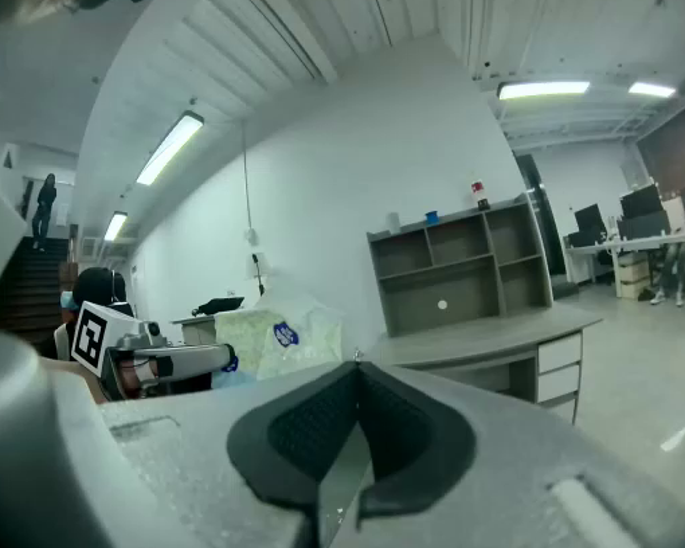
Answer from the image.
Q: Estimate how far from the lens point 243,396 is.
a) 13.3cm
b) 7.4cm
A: b
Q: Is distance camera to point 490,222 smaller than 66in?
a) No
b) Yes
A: b
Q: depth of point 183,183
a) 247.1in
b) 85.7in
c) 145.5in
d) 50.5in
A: b
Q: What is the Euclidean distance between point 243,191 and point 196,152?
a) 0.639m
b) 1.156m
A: b
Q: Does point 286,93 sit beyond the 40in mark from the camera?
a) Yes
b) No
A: a
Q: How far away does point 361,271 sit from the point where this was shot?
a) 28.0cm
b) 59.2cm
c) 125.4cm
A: c
